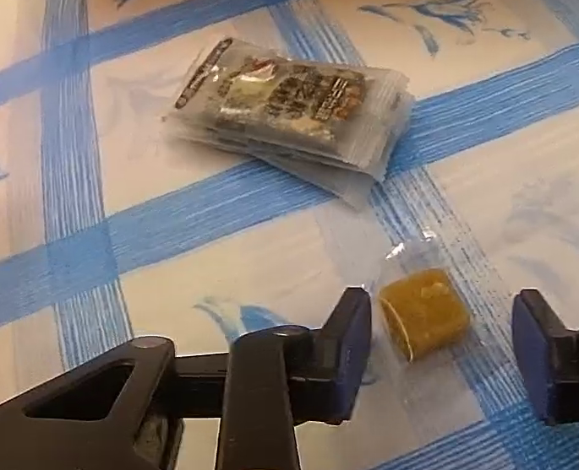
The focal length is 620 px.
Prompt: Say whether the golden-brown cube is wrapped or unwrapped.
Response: It is wrapped in clear plastic.

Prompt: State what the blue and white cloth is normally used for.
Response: Covering a table

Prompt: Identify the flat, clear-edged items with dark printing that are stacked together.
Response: They are small plastic packets with dark printing on them.

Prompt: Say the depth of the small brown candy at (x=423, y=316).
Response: Depth: 16.7 cm.

